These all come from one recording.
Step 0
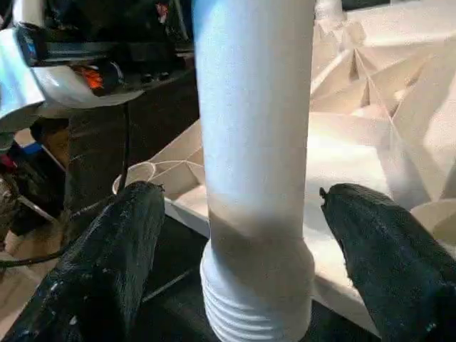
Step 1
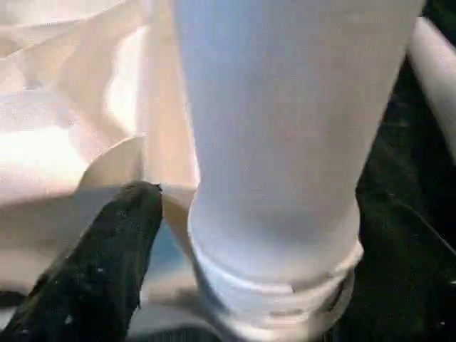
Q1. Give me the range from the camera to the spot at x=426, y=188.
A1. 18.6 centimeters.

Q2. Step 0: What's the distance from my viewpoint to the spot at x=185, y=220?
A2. 29.6 centimeters.

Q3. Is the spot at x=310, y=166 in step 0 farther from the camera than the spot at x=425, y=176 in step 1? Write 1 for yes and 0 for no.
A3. 1

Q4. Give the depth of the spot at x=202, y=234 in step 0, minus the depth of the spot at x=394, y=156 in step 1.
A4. 7.3 centimeters.

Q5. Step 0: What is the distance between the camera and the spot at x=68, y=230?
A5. 35.7 centimeters.

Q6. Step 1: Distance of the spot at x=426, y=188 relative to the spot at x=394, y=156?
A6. 3.5 centimeters.

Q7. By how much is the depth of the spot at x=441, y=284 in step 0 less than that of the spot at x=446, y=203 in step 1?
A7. 11.8 centimeters.

